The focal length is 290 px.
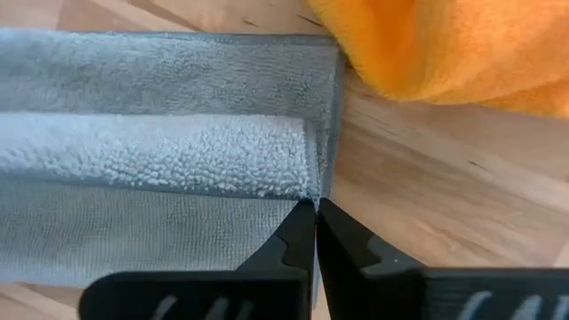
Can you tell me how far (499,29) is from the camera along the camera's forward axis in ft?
0.260

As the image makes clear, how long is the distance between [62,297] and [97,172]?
0.324 feet

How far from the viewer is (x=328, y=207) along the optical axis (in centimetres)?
9.5

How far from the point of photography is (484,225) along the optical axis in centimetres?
15.0

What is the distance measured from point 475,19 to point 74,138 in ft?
0.534

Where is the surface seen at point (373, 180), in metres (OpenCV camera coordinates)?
(0.044, 0.010, 0.151)

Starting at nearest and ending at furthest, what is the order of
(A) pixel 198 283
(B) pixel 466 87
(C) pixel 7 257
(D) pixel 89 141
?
(A) pixel 198 283
(B) pixel 466 87
(D) pixel 89 141
(C) pixel 7 257

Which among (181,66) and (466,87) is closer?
(466,87)

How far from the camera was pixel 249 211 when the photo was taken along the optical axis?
14.4cm

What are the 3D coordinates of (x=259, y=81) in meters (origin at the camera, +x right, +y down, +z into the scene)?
(-0.015, -0.040, 0.144)

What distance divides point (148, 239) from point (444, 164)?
0.523 feet

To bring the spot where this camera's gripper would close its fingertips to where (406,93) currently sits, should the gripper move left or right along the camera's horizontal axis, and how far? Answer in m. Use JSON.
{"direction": "right", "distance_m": 0.032}

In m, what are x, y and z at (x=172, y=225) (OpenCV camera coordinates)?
(-0.061, 0.033, 0.150)

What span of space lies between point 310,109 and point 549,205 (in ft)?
0.432

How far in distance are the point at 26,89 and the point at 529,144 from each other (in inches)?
10.20

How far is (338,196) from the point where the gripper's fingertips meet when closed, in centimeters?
4.7

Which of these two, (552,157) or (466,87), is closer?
(466,87)

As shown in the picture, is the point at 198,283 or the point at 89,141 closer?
the point at 198,283

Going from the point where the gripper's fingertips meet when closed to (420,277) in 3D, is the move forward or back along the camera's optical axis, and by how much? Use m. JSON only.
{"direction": "back", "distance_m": 0.072}

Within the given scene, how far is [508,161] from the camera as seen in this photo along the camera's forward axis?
145mm

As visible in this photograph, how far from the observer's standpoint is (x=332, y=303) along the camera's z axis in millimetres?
81

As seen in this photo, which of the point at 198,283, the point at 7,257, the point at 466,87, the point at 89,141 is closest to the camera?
the point at 198,283

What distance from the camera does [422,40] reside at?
8.8 centimetres

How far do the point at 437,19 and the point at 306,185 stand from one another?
0.074 m

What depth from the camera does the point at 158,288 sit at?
0.035 meters

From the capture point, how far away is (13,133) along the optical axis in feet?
0.442

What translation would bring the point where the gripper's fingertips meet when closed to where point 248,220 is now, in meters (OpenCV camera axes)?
(-0.031, 0.011, 0.036)
